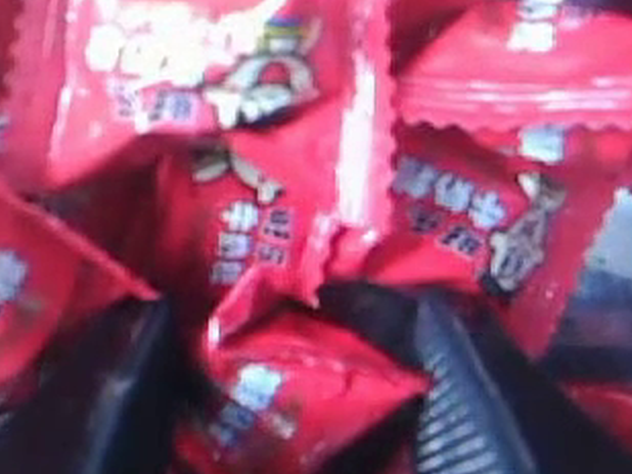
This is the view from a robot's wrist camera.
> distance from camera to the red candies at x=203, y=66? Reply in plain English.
10.1 cm.
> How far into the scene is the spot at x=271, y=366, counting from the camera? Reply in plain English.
About 11.2 cm from the camera.
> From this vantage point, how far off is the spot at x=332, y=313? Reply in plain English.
11.9 cm.
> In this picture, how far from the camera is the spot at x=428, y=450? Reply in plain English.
Its depth is about 11.3 cm.
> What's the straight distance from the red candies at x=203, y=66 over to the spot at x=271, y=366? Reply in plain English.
It's about 3.4 cm.
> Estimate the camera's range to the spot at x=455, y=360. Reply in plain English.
10.2 cm, roughly.
